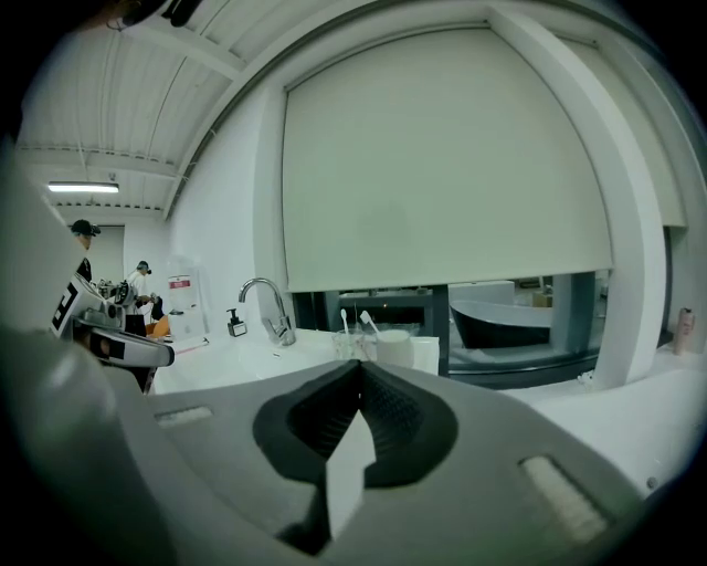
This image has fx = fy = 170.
Prompt: Camera-to-surface at x=232, y=334 range? Report lengths in mm. Digits only.
Response: 713

Prompt: From the viewpoint of this shot, is the surface at x=424, y=152 under 370 mm away? Yes or no?
Response: No.

Prompt: Do you have the cup in sight? Yes or no?
Response: Yes.

